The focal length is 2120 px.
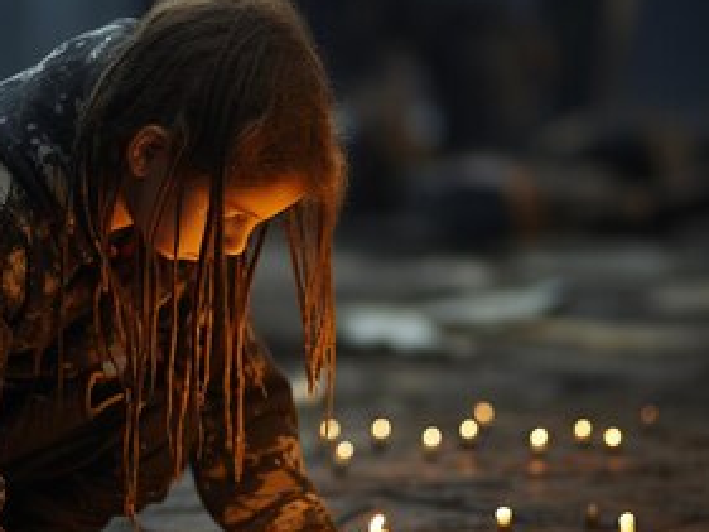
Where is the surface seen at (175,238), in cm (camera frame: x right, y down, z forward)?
(-28, -4, 336)

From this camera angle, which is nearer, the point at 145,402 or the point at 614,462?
the point at 145,402

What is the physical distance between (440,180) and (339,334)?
7.62 metres

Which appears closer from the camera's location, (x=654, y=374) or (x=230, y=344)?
(x=230, y=344)

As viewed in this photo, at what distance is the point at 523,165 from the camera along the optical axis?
16821 mm

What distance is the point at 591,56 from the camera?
70.9 ft

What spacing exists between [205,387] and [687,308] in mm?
6438

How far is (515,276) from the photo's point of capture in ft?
39.5

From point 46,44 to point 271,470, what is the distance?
44551 millimetres

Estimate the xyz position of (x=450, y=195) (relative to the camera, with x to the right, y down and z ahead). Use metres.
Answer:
(0.70, -0.52, 15.55)

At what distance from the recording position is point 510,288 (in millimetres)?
11156

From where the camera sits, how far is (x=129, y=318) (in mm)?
3466

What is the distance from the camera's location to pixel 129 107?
3.29 meters

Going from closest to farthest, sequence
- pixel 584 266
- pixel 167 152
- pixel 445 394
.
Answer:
1. pixel 167 152
2. pixel 445 394
3. pixel 584 266

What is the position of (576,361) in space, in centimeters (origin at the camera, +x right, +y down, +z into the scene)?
(81, 35, 779)

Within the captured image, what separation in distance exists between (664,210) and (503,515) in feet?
40.4

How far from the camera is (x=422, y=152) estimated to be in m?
17.9

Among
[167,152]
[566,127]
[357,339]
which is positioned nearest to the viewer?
[167,152]

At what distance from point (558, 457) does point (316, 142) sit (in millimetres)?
2340

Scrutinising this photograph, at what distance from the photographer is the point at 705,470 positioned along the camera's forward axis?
526cm

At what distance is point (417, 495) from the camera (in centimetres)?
489

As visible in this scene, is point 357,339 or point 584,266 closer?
point 357,339

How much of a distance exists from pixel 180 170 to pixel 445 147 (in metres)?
16.6
